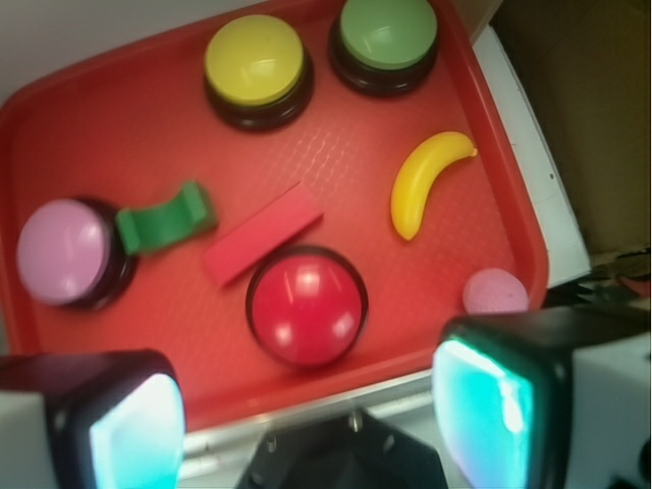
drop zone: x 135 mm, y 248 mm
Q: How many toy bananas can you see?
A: I can see one toy banana.
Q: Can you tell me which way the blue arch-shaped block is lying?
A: The arch-shaped block I see is green, not blue, and it lies with its curved hollow facing upward in my view.
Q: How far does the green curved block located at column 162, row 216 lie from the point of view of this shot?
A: Roughly 25.0 cm.
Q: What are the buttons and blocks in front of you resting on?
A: They are resting on a red tray.
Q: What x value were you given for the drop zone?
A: The x value for the drop zone is 135 mm.
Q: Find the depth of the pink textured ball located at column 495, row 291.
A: Roughly 22.5 cm.
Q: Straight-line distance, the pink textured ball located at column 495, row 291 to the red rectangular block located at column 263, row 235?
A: Roughly 16.7 cm.
